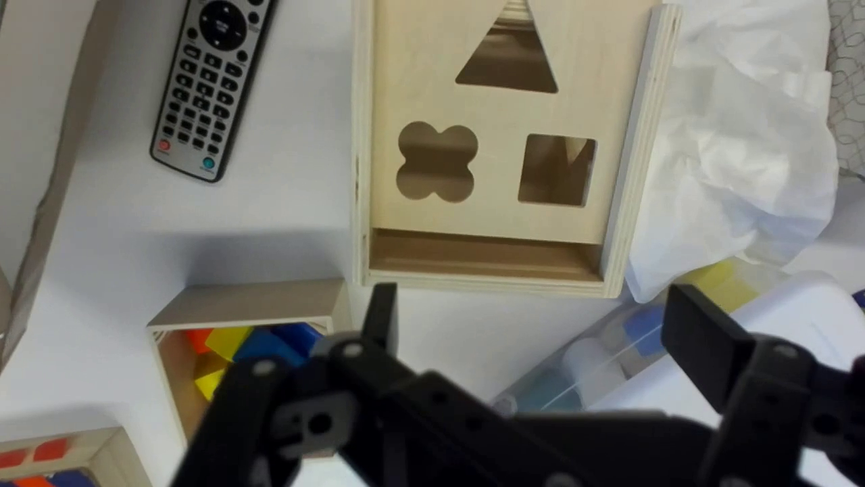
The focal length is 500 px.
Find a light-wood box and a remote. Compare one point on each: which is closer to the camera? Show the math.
Light-wood box: pixel (509, 93), depth ≈ 23.3 cm
Remote: pixel (224, 28), depth ≈ 31.3 cm
Depths: 23.3 < 31.3
Closer: light-wood box
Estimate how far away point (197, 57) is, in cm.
31.9
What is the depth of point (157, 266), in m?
0.388
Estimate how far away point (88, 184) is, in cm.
36.0
